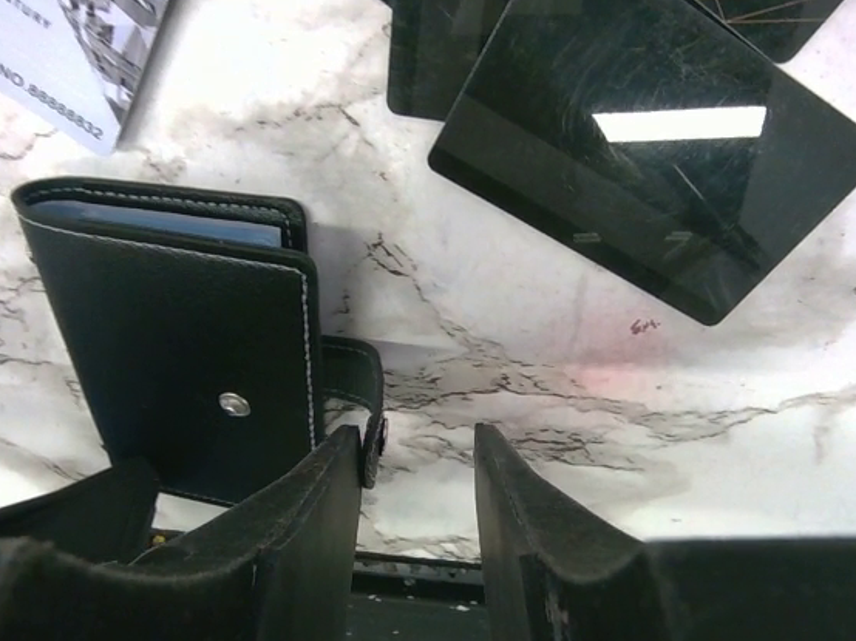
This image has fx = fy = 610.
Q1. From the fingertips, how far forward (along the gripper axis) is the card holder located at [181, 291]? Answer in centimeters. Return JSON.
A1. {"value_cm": 2.7}

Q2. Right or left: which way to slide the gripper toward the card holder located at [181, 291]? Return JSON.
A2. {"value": "left"}

